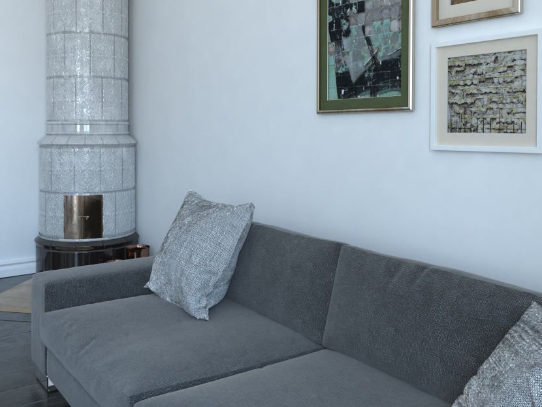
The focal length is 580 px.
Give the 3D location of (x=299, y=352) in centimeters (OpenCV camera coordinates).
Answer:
(10, 52, 213)

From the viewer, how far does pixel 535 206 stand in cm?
193

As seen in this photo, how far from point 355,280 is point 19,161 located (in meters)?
3.26

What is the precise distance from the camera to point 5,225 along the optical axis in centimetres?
437

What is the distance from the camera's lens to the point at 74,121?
13.2ft

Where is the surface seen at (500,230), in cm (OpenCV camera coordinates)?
(79, 9, 204)

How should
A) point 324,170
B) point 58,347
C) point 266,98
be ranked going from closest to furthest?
point 58,347, point 324,170, point 266,98

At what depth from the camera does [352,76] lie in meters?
2.52

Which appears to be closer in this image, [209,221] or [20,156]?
[209,221]

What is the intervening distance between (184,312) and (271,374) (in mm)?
664

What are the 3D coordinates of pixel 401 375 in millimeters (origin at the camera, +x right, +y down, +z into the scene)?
(402, 526, 1867)

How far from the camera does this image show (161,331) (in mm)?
2228

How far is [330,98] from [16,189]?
2858mm

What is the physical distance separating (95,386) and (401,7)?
5.88 ft

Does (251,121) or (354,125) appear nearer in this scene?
(354,125)

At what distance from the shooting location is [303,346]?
2.17 m

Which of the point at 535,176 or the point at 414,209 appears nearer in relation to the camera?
the point at 535,176

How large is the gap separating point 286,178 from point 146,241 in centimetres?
178

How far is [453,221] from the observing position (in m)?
2.19

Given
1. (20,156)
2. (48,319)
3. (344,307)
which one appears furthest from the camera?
(20,156)

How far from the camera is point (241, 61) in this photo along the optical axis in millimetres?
3193

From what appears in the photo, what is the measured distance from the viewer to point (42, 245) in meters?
4.13

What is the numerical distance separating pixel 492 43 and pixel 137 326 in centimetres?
168
